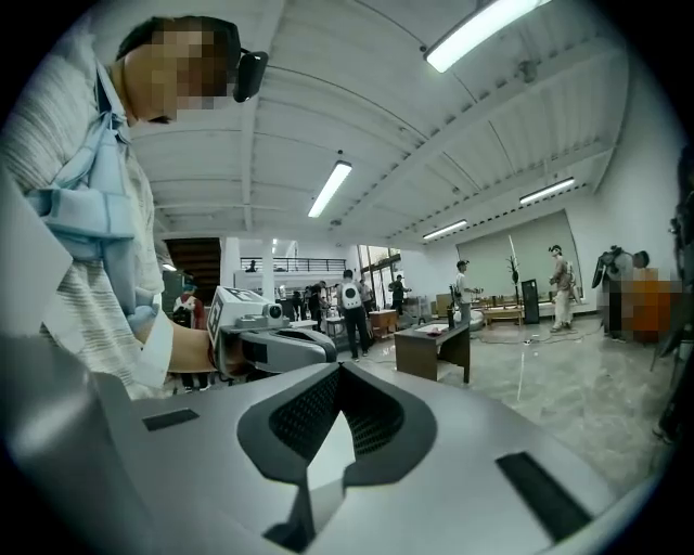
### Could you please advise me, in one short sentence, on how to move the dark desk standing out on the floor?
Clear its top first, then have two people lift it from opposite ends.

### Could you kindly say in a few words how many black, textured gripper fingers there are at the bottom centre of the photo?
Two gripper fingers

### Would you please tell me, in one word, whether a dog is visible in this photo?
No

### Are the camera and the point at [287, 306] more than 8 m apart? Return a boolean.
false

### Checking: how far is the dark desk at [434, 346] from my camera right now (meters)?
approx. 1.2 m

